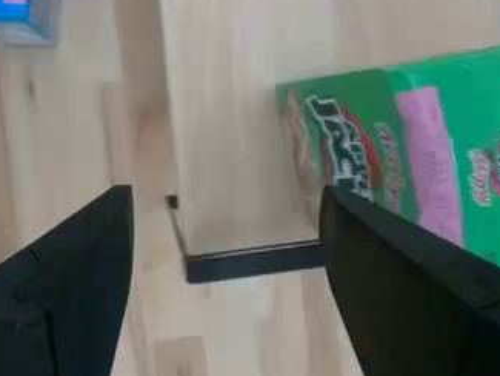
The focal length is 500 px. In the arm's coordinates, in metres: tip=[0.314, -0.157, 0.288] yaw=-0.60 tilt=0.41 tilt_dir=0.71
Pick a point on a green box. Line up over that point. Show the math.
Green box: pixel (423, 151)
Spot straight below the gripper: (171, 170)
Gap right in the picture ≈ 0.061 m
Gap up in the picture ≈ 0.012 m
Picture right, in the arm's axes = (cos(yaw), sin(yaw)) = (cos(-0.60), sin(-0.60)) = (0.825, -0.565)
Picture up, in the arm's axes = (-sin(yaw), cos(yaw)) = (0.565, 0.825)
Move = gap right × picture right + gap up × picture up = 0.061 × (0.825, -0.565) + 0.012 × (0.565, 0.825) = (0.057, -0.025) m
Target = tip + move = (0.314, -0.157) + (0.057, -0.025) = (0.371, -0.182) m
Distance to move = √(0.057² + (-0.025)²) = 0.062 m
Lined up to begin with (within 0.02 m)? 0.062 ≥ 0.02, so no
